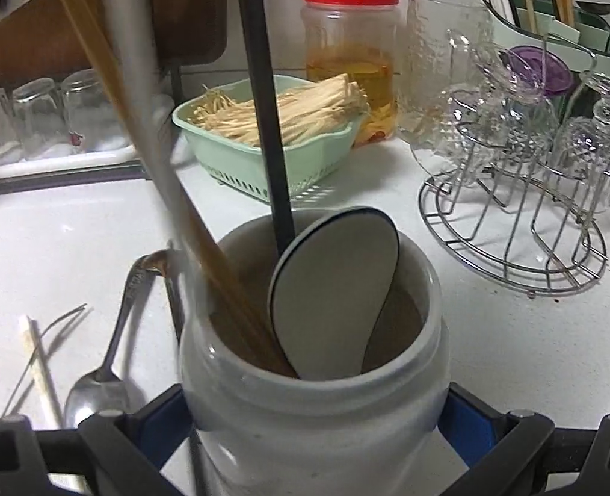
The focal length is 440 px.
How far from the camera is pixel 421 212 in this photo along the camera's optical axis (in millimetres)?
352

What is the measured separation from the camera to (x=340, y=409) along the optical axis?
0.087 metres

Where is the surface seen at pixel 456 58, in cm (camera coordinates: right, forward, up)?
(13.2, 35.2, 16.9)

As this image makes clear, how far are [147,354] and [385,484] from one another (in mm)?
185

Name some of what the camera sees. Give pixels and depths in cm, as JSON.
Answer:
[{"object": "white jar", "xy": [312, 412], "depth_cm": 8.7}]

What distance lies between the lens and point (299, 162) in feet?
1.069

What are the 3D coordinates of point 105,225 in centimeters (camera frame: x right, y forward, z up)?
(-16.6, 34.5, 2.1)

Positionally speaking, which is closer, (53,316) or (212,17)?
(53,316)

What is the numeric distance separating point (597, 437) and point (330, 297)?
7.0cm

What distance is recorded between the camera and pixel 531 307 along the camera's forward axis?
0.910 feet

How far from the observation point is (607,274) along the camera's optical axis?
305 millimetres

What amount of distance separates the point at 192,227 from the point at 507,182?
1.095ft

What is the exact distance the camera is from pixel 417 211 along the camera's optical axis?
1.177ft

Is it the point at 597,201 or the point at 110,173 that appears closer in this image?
the point at 597,201

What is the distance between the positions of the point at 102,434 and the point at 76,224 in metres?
0.321

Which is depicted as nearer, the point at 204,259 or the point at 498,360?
the point at 204,259

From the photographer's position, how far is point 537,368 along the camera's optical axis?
239 millimetres

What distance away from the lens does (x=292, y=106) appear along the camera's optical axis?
0.338 m
